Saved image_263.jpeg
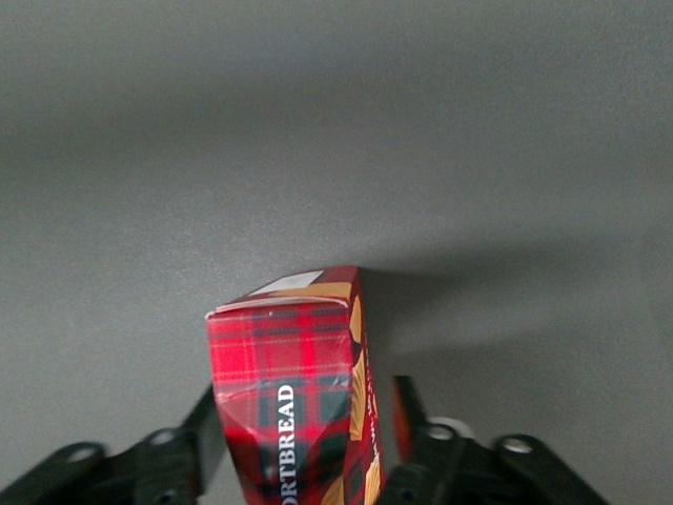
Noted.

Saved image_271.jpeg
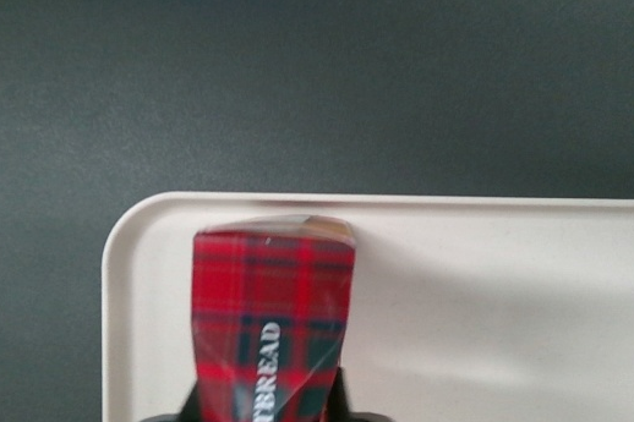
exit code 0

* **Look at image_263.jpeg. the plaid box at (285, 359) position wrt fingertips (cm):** left by 0.3 / up by 3.2 / back by 4.6
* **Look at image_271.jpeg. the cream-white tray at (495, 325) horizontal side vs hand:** right
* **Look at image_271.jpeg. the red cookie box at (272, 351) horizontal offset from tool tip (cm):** right by 0.5
